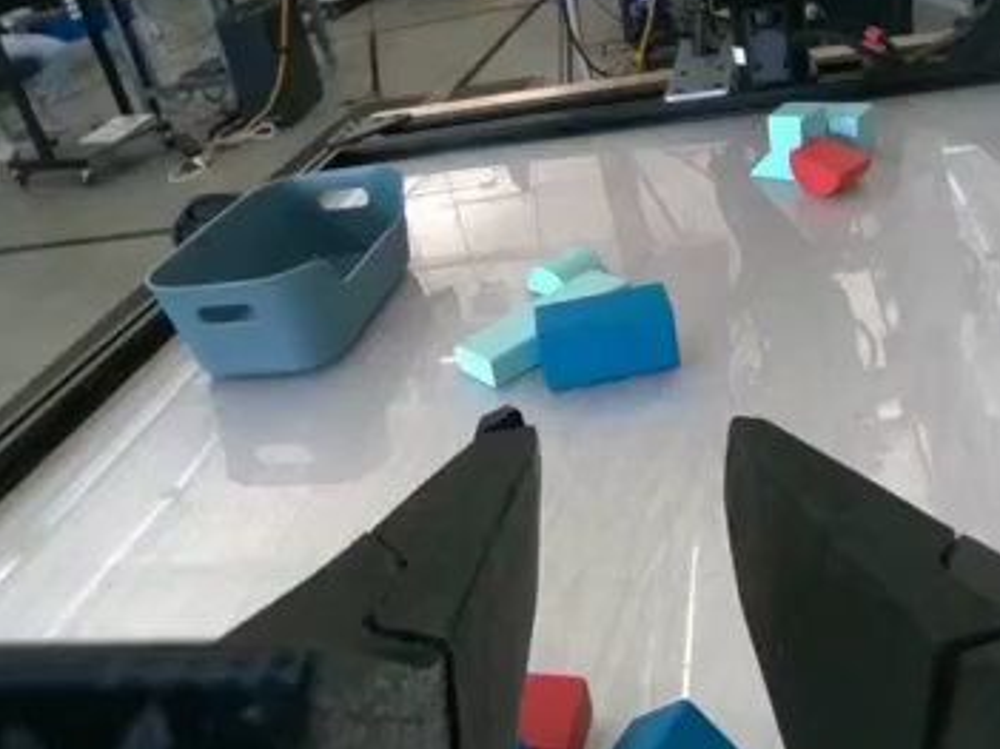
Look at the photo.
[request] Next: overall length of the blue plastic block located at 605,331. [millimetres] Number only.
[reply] 55
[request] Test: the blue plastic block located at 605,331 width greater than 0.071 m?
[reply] No
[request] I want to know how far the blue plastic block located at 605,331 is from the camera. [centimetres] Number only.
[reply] 37.1
